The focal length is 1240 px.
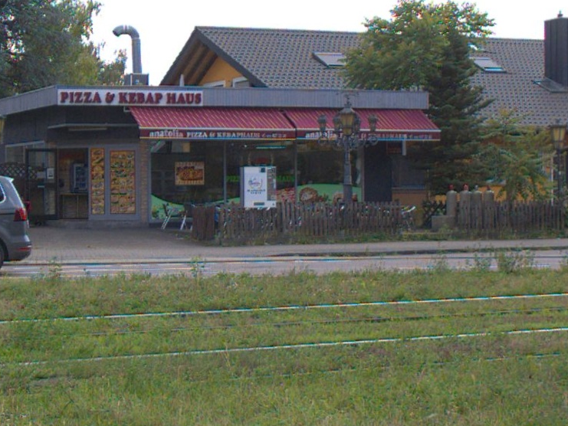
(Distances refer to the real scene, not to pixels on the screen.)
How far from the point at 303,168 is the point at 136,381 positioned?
38.6 metres

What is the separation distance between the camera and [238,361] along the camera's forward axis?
8.95 metres

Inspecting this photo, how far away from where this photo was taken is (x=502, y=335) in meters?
12.2

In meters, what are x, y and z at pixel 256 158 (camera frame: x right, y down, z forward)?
(-0.83, -1.56, 37.80)

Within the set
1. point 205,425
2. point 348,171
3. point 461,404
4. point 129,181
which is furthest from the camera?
point 129,181

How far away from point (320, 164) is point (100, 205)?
30.1 ft

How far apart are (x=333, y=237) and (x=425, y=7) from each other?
10.7 meters

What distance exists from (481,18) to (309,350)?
104 ft

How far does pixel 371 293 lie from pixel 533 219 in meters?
21.0

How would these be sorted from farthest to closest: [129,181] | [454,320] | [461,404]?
[129,181], [454,320], [461,404]

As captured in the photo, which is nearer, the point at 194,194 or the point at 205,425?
the point at 205,425

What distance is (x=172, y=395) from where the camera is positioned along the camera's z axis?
7.94 metres

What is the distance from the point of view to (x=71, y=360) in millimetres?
9870

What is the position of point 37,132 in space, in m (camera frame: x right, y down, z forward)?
(-7.74, -2.42, 38.38)

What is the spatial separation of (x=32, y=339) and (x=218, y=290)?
4917 mm

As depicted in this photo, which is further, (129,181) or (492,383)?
(129,181)

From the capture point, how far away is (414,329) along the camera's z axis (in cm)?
1255

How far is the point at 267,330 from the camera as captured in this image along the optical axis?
12.2m

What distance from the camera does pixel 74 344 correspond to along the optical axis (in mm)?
10922

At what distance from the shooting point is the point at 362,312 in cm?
1445

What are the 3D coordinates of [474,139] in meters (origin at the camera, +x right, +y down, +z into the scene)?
(5.70, -2.13, 38.26)

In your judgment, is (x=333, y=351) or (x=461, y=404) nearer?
(x=461, y=404)

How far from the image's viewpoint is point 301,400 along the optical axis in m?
8.01
